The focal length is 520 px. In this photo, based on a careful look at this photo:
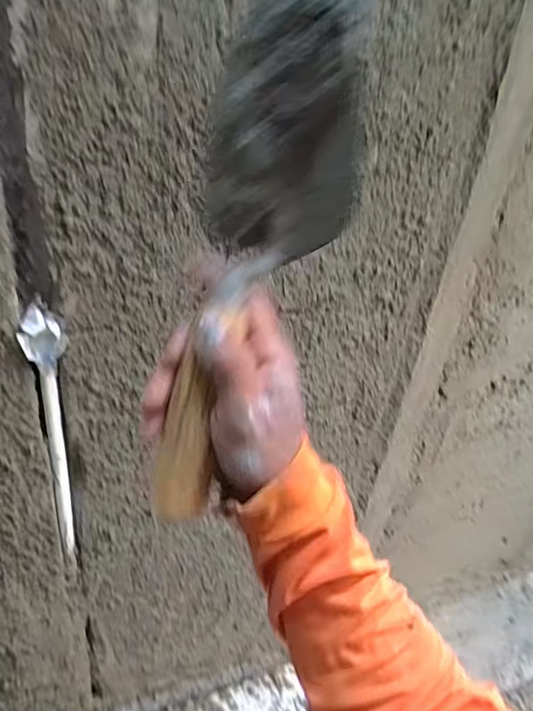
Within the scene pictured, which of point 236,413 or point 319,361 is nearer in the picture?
point 236,413

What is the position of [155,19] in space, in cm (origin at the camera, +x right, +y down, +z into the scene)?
(-11.7, -35.5, 55.6)

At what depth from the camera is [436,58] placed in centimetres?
72.1

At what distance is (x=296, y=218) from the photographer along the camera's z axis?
293 mm

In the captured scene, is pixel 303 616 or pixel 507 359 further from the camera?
pixel 507 359

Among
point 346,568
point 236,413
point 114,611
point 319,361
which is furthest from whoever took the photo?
point 114,611

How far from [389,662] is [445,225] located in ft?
2.35

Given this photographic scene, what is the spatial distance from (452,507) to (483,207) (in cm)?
84.6

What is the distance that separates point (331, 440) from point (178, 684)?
0.78m

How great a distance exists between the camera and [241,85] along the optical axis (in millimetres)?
275

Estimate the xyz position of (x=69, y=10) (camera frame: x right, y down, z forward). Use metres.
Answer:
(-0.196, -0.343, 0.521)

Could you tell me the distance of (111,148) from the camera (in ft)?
1.97

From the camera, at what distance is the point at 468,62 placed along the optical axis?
28.97 inches

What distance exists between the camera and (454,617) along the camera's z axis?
165.3 cm

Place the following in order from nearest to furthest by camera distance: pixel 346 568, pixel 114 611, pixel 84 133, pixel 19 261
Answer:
1. pixel 346 568
2. pixel 84 133
3. pixel 19 261
4. pixel 114 611

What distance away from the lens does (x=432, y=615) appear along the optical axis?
5.473 ft

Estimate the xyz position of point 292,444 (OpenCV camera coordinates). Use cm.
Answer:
(1.4, 4.8, 27.9)

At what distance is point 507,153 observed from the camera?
833 millimetres

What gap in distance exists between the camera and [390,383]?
1.01 m

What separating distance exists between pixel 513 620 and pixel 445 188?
1.54 meters

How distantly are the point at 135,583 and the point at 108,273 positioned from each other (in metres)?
0.66

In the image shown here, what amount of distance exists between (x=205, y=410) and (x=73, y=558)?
0.78 meters

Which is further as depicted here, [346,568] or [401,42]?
[401,42]
